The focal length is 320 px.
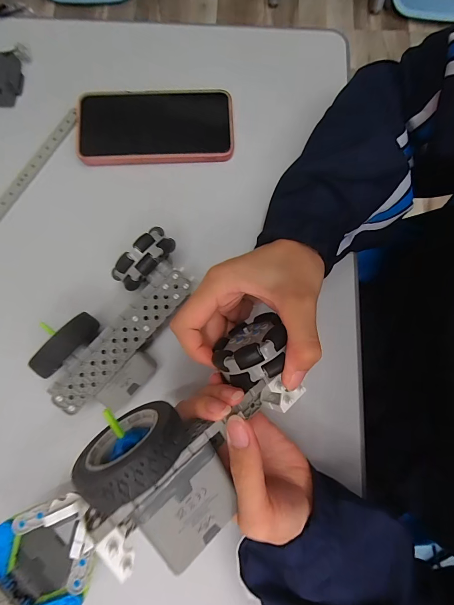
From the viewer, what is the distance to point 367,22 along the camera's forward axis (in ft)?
3.61

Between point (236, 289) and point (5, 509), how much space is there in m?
0.29

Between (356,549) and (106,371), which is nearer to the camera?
(356,549)

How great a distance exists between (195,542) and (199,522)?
0.033ft

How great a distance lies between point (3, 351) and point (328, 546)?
1.132ft

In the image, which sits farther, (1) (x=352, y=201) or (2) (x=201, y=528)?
(1) (x=352, y=201)

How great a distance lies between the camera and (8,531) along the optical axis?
21.8 cm

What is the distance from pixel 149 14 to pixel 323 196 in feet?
4.60

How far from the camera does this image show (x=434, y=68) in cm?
24.8

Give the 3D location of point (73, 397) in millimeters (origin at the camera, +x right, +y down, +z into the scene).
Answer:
(-128, 79, 263)

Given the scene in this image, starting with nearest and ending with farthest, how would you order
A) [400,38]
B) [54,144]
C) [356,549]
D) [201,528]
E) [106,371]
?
[201,528] → [356,549] → [106,371] → [54,144] → [400,38]

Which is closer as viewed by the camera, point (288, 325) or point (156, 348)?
point (288, 325)

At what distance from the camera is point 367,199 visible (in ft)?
0.77

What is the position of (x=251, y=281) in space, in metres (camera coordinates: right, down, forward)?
(0.016, -0.014, 0.211)

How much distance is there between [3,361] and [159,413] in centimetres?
24.3

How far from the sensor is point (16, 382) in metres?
0.33

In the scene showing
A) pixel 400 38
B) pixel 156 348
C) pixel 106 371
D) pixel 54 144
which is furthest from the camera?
pixel 400 38

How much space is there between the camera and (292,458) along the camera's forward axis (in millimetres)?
234

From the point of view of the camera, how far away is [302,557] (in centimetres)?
20.7

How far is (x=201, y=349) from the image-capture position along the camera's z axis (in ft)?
0.72

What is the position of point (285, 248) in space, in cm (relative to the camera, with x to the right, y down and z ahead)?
(4.2, -3.9, 22.7)

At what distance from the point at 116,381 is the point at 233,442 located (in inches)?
5.19

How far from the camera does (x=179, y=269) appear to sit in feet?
0.94
